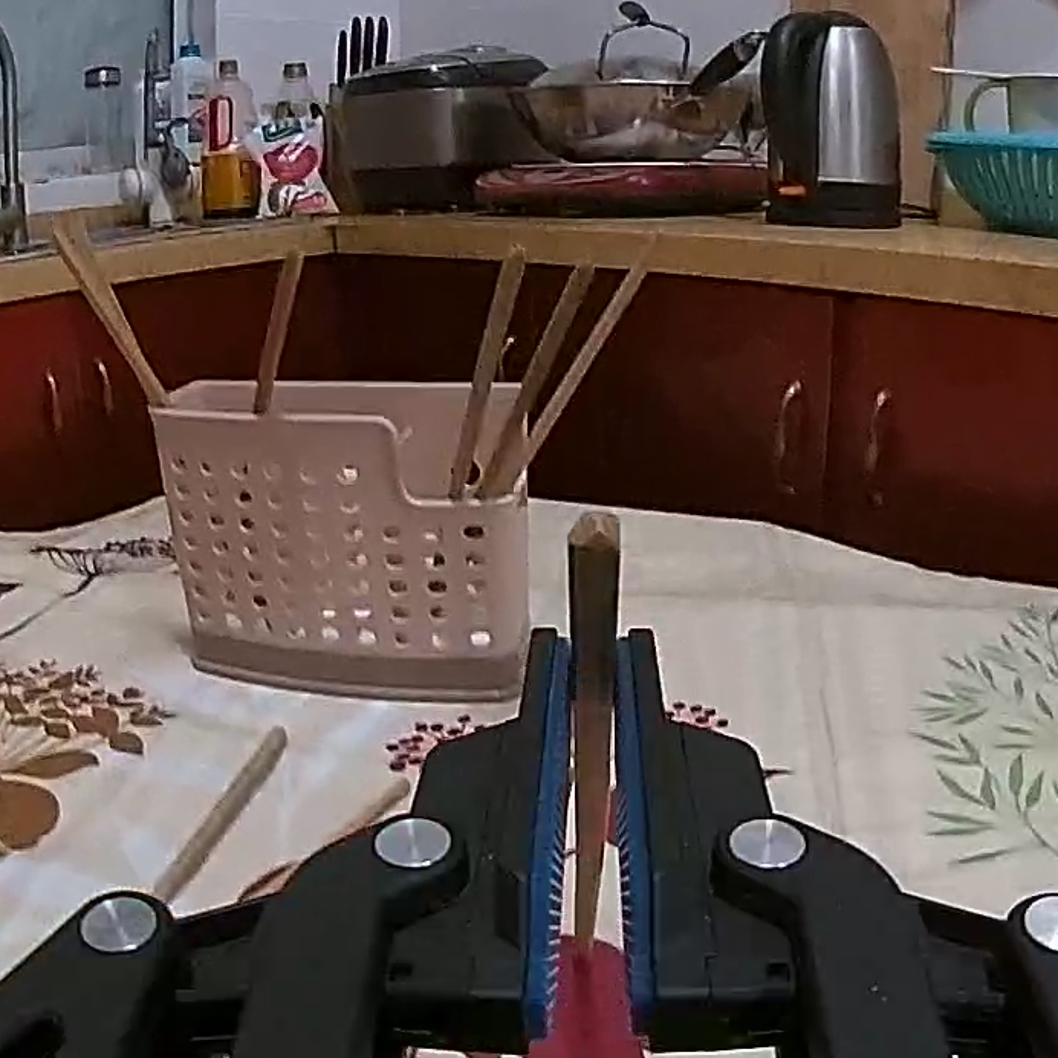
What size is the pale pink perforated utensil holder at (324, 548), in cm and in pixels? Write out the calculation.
Physical size ≈ 15.7 cm
Opposite edges: (337, 692), (342, 384)
Apparent size = sqrt((342 - 337)^2 + (692 - 384)^2) = 308 px
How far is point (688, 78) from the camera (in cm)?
107.9
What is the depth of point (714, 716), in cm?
43.4
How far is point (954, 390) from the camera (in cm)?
71.7
